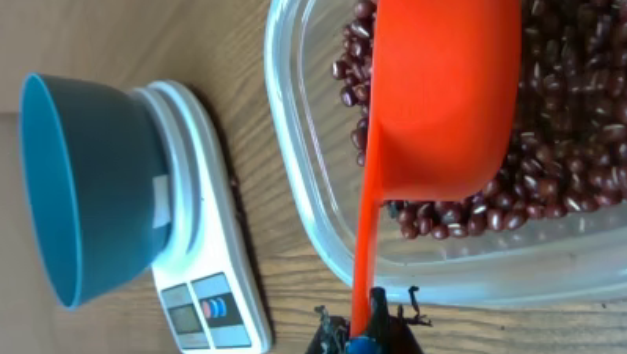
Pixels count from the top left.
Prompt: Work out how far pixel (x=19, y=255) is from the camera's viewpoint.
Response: It's roughly 1087 mm from the lens.

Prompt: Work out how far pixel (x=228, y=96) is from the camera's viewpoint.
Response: It's roughly 372 mm from the lens.

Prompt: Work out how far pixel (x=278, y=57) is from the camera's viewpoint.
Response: It's roughly 180 mm from the lens.

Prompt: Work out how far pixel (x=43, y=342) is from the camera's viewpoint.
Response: It's roughly 1076 mm from the lens.

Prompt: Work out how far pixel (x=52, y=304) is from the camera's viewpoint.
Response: It's roughly 1055 mm from the lens.

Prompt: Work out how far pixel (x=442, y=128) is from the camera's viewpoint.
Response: It's roughly 101 mm from the lens.

